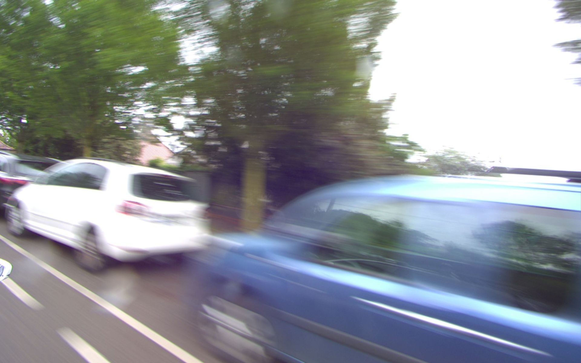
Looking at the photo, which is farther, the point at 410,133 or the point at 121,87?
the point at 121,87

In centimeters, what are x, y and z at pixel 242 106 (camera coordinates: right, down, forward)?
(-95, -155, 575)

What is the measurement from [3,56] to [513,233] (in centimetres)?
1465

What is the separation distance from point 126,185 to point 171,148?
8602 millimetres

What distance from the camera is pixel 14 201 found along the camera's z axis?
564 cm

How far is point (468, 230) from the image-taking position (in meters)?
1.81

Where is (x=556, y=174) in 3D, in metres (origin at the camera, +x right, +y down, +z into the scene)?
(1.55, -0.08, 1.76)

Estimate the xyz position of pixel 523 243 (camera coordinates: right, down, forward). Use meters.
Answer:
(1.25, 0.28, 1.61)

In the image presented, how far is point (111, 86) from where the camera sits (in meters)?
8.56

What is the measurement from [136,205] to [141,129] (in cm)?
628

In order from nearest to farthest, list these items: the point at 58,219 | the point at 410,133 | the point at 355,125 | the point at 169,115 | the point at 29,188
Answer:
1. the point at 58,219
2. the point at 29,188
3. the point at 355,125
4. the point at 410,133
5. the point at 169,115

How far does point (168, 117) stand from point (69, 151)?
529 inches

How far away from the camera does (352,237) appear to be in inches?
144

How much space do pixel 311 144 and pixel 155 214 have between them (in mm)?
6507

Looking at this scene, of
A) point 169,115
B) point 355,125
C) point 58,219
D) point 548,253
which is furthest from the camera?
point 169,115

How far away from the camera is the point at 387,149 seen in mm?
8529

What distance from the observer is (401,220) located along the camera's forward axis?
79.2 inches

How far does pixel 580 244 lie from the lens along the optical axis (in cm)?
151

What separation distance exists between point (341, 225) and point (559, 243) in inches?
89.6

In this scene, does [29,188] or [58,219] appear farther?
[29,188]

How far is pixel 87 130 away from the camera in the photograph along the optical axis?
10.1 meters

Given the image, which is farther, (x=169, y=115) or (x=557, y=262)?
(x=169, y=115)

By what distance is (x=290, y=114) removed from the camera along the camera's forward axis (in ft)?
19.1
